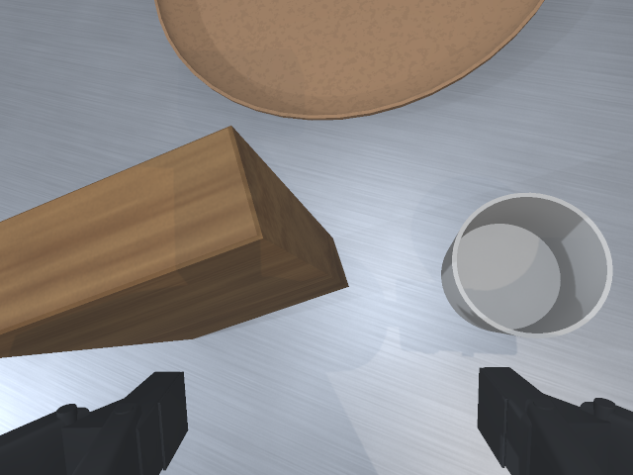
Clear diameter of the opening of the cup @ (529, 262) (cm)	5.0
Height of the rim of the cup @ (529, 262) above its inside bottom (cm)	4.3
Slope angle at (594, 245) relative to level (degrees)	90
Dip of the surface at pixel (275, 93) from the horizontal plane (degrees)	16
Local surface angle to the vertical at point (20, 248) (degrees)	90
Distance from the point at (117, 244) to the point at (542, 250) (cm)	17.8
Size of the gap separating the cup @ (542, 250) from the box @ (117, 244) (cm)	4.6
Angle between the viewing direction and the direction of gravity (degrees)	17
